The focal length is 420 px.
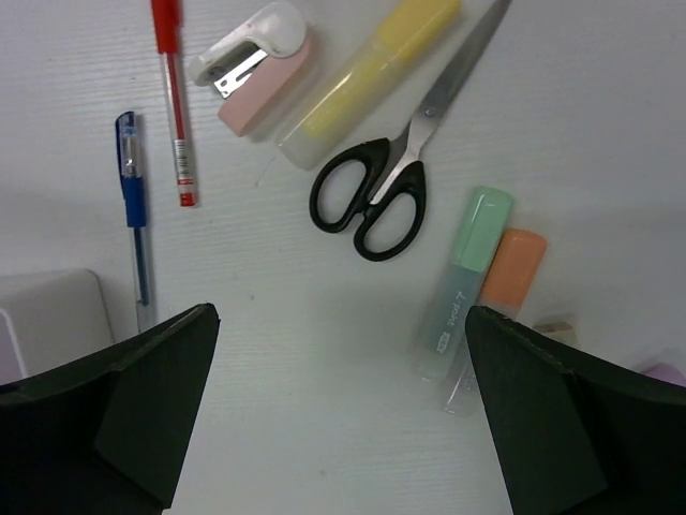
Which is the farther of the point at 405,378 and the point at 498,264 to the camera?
the point at 405,378

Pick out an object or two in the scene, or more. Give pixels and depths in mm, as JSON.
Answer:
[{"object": "pink-and-white stapler", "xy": [257, 65], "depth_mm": 208}, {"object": "black-handled scissors", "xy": [391, 182], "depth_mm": 232}, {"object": "yellow marker", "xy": [370, 81], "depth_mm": 215}]

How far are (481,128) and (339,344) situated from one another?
5.91 inches

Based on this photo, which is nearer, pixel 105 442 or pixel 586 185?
pixel 105 442

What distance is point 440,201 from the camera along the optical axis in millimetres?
239

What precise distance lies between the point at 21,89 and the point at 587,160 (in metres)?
0.322

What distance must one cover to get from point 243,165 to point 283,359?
0.121 m

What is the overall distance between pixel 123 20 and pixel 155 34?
0.022 meters

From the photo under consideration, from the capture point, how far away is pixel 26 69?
23.8cm

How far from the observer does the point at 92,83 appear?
0.237 m

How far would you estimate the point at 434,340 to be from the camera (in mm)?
247

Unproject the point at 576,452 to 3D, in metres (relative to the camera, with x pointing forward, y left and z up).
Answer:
(0.078, -0.044, -0.037)

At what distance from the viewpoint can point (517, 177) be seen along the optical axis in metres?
0.233

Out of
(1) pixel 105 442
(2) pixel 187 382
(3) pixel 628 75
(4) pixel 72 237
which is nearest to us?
(1) pixel 105 442

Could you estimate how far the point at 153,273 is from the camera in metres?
0.259

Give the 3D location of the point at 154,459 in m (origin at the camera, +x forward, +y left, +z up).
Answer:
(0.103, 0.045, -0.050)

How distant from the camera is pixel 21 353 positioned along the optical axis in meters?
0.198

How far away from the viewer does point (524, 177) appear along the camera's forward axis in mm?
233
